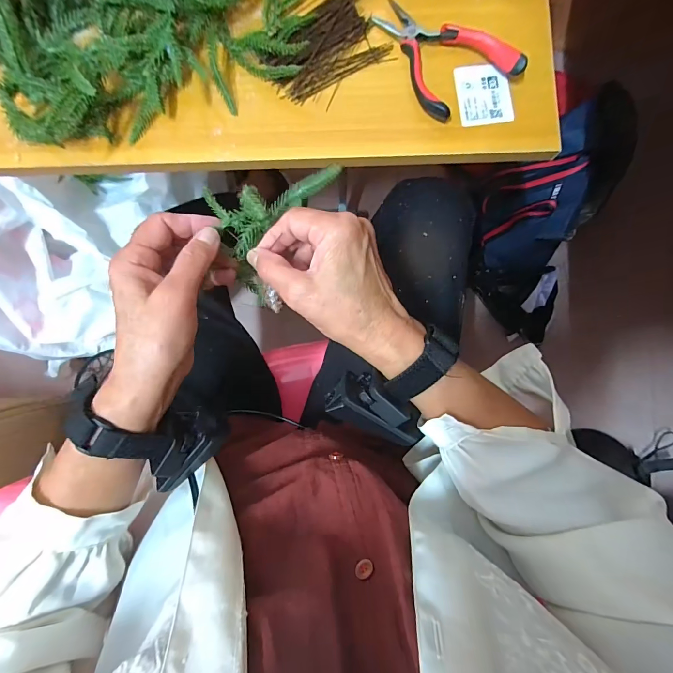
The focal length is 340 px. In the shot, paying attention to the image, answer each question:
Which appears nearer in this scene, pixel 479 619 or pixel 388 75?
pixel 479 619

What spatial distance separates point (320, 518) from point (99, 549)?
0.533 ft

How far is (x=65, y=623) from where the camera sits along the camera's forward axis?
0.230 meters

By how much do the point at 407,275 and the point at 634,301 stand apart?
2.204 ft

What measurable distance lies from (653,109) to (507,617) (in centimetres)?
95.9

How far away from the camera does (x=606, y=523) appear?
225 millimetres

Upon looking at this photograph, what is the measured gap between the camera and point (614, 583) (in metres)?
0.198

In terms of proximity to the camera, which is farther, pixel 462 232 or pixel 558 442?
pixel 462 232

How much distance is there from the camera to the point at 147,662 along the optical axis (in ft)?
0.552

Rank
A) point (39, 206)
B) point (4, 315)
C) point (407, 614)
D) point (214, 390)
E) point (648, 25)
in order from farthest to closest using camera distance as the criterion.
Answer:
1. point (648, 25)
2. point (4, 315)
3. point (39, 206)
4. point (214, 390)
5. point (407, 614)

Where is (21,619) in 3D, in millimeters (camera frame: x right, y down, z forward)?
(-202, 180, 212)

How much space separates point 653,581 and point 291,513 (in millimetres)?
221

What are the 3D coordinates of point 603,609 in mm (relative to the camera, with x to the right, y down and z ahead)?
(156, 160, 200)

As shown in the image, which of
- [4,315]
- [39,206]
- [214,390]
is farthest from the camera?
[4,315]

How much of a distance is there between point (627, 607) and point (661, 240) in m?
0.756

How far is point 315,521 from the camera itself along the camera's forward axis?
9.90 inches

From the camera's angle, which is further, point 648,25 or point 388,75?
point 648,25

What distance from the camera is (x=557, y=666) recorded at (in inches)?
6.48

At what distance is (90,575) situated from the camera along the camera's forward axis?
24.3 centimetres

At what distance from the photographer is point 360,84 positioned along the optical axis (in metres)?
0.332

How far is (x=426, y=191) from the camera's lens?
1.186 feet

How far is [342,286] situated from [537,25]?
0.342 m

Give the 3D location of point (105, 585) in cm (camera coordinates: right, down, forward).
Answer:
(-17.0, 18.3, 24.6)
